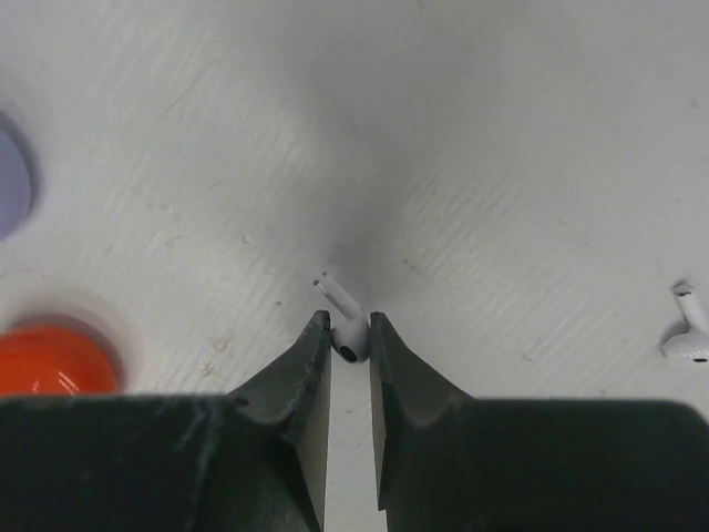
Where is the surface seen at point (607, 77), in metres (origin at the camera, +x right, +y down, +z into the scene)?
(0.081, -0.062, 0.137)

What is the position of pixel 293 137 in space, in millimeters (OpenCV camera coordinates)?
(-21, -43, 141)

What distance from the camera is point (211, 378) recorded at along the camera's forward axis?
0.552ft

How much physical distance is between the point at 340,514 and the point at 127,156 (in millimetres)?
170

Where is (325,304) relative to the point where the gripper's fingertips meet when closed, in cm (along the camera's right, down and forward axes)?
(-1.0, -0.5, 1.0)

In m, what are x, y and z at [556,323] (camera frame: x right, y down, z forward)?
(0.077, 0.021, 0.164)

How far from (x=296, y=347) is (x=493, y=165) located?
3.55 inches

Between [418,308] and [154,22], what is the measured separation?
127 millimetres

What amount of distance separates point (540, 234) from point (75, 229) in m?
0.163

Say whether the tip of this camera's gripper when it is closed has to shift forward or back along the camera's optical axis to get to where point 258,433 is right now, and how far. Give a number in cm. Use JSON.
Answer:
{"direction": "back", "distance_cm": 10.6}

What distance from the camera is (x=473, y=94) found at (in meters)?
0.138

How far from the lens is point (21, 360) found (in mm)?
143

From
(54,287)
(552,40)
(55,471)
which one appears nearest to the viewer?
(55,471)

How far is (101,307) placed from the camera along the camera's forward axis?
0.519 feet

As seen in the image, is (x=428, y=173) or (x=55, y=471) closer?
(x=55, y=471)

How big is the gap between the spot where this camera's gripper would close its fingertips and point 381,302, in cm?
1.6

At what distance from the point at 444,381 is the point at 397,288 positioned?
73 millimetres

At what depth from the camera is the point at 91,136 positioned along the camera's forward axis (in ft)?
0.458

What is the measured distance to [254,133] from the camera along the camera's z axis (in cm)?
14.0

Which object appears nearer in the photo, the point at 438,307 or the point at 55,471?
the point at 55,471

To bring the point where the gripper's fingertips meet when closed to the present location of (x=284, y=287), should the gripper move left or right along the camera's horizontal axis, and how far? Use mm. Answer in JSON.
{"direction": "left", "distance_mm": 25}

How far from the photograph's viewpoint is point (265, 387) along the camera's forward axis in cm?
8.2

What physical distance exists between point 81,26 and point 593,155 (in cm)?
16.8

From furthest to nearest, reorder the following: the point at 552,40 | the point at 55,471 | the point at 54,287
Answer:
the point at 54,287 → the point at 552,40 → the point at 55,471

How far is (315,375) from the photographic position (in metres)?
0.090

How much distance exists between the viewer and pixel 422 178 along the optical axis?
14.6 centimetres

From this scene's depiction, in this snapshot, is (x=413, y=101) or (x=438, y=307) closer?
(x=413, y=101)
